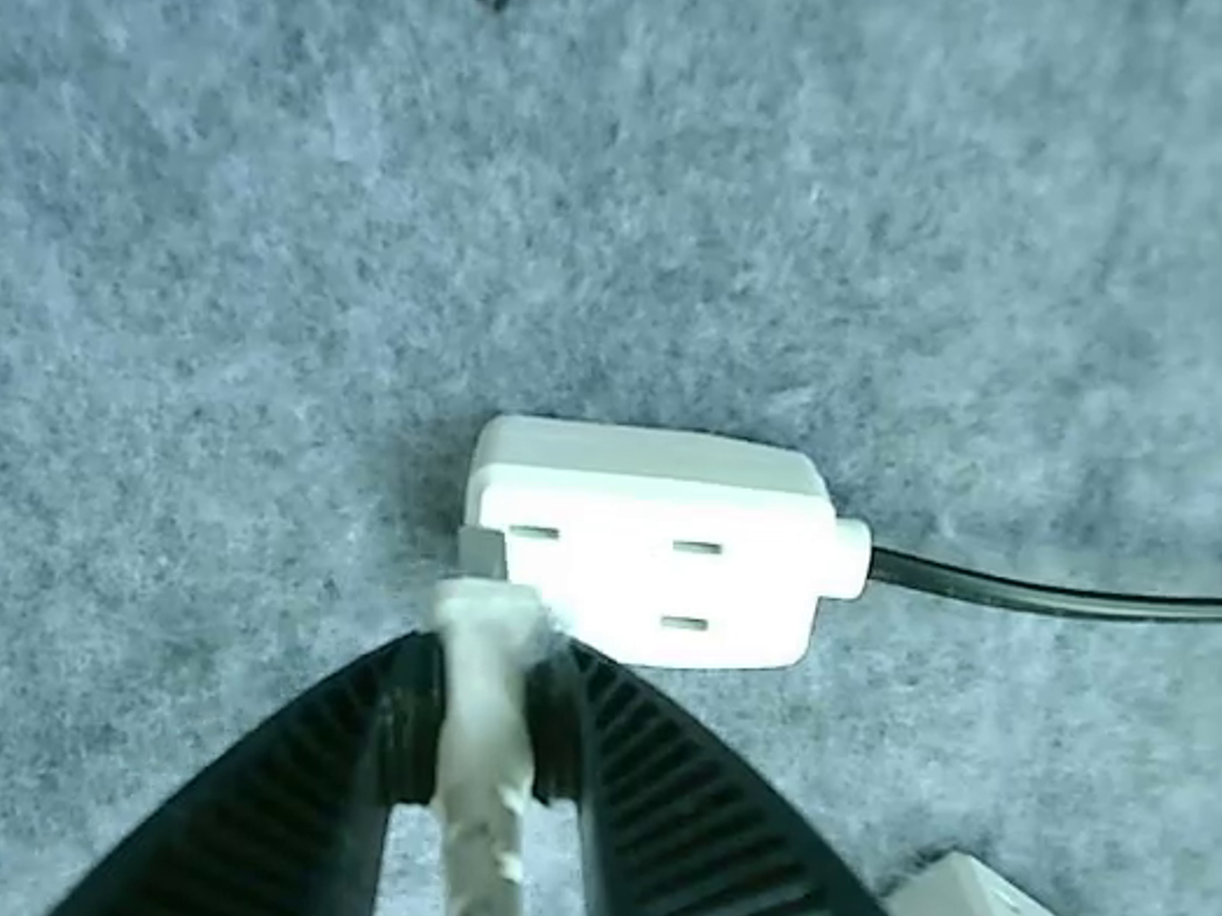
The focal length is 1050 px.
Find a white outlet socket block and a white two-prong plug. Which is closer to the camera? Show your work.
White outlet socket block: at (655, 543), depth ≈ 14.0 cm
White two-prong plug: at (482, 823), depth ≈ 11.9 cm
Depths: 11.9 < 14.0
Closer to the camera: white two-prong plug
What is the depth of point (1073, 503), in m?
0.160
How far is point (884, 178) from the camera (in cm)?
14.1
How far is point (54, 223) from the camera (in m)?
0.143
